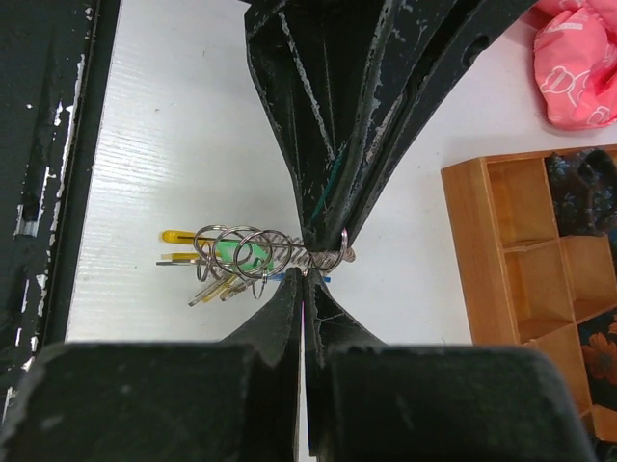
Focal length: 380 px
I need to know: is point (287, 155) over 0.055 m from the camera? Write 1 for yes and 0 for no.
1
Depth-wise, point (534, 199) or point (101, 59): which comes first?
Point (101, 59)
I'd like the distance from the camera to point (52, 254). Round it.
About 0.23 m
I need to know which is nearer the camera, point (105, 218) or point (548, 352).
Point (105, 218)
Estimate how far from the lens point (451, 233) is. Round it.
About 0.37 m
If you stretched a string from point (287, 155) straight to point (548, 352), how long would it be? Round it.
About 0.39 m
